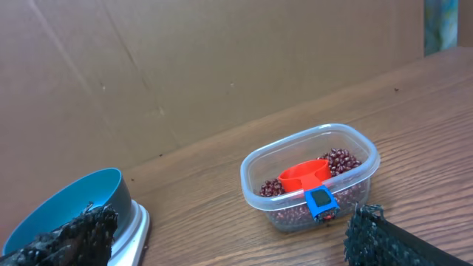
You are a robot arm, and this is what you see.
How far ahead, along the approach direction, is the orange scoop at pixel (303, 176) from the gripper fingers?
Answer: 15.3 cm.
Should the end effector go left or right so it's aligned with the orange scoop at pixel (303, 176)?
Answer: Right.
